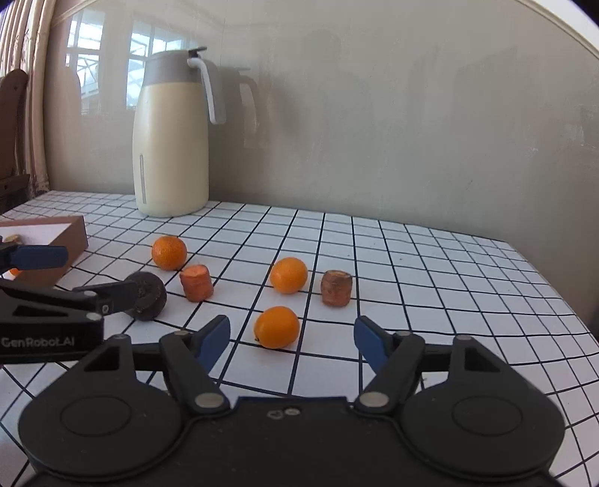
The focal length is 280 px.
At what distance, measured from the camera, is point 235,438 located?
1.79 inches

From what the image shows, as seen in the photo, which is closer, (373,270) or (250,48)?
(373,270)

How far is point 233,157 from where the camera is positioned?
491 mm

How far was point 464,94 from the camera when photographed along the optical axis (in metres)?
0.363

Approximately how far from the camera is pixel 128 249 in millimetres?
316

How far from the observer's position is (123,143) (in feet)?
1.688

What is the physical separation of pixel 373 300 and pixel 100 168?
2.216 ft

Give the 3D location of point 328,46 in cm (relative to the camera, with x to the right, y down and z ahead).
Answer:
(6.2, -35.5, 37.5)

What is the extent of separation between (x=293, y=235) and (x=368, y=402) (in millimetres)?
337

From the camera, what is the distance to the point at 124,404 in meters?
0.049

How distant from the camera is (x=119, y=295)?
0.134 metres

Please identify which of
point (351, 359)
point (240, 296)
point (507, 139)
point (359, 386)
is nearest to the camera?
point (359, 386)

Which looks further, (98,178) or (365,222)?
(98,178)

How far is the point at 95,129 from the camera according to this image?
50.8cm

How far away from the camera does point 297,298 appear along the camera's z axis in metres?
0.258

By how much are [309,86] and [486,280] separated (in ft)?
1.342

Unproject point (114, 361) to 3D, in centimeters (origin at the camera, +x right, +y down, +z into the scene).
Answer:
(-5.6, 3.4, 7.1)

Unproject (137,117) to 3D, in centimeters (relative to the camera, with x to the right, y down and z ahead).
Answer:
(-24.7, -22.0, 35.6)

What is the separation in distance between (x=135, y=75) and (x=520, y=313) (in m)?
0.785

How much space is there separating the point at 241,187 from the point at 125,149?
11.90 inches

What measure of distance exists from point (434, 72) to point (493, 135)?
159 mm

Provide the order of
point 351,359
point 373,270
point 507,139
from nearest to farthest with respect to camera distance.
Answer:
point 351,359, point 373,270, point 507,139
